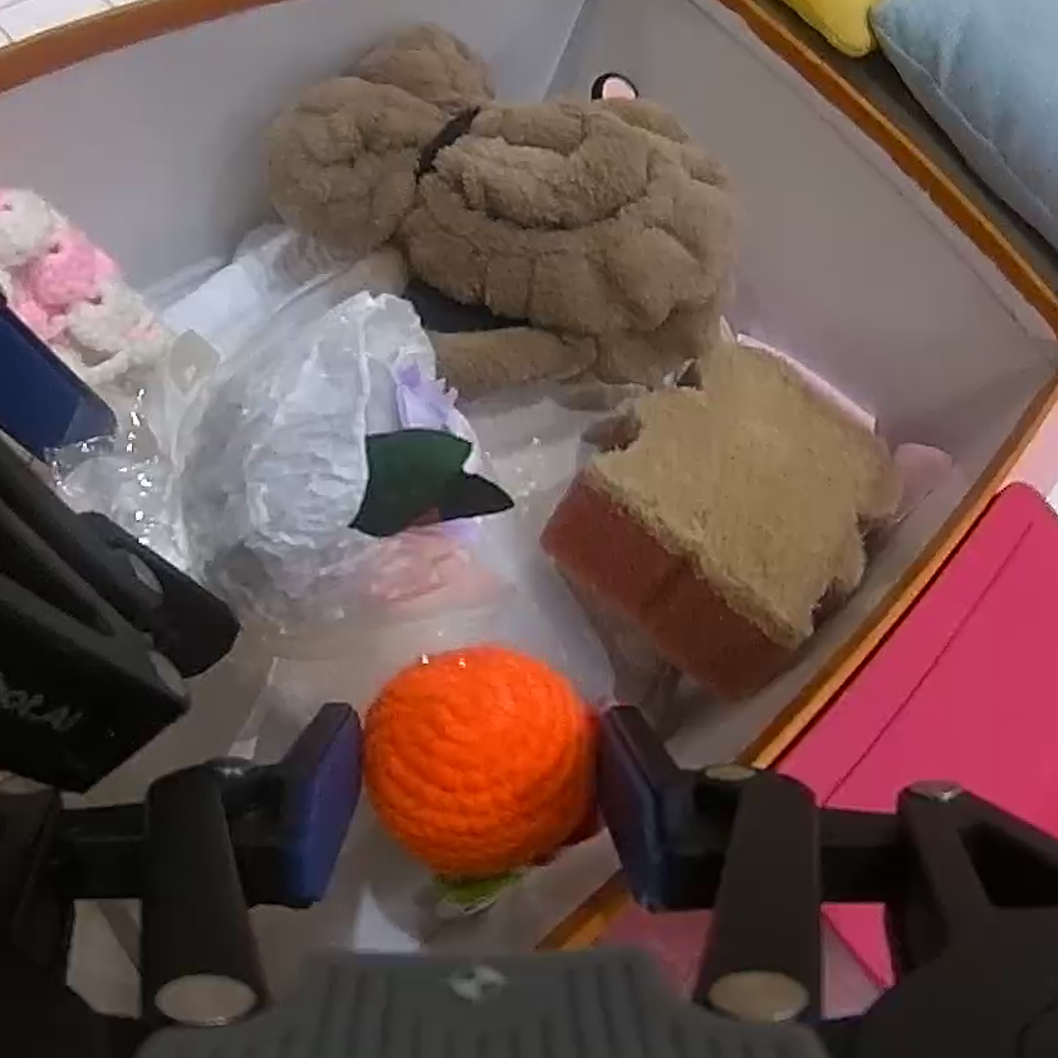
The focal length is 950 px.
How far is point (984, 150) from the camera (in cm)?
45.8
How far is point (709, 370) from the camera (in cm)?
27.1
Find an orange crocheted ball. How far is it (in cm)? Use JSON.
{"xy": [481, 744], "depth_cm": 13.4}
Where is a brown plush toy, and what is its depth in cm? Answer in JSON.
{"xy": [578, 223], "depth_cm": 22.5}
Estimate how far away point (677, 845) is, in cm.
9.8
